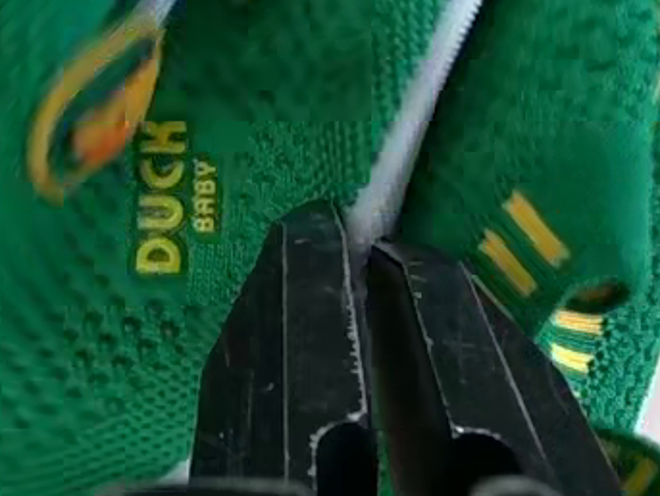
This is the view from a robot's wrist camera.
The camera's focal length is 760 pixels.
distance from camera to pixel (174, 416) (cm)	10.7
sensor-to-pixel (476, 185) distance (cm)	9.9
depth to pixel (25, 114) (cm)	8.0
distance pixel (405, 127) to pixel (476, 185) (cm)	1.2
distance camera to pixel (405, 127) (cm)	9.8
pixel (358, 145) camera distance (cm)	10.0
sensor-to-pixel (395, 12) distance (cm)	9.3
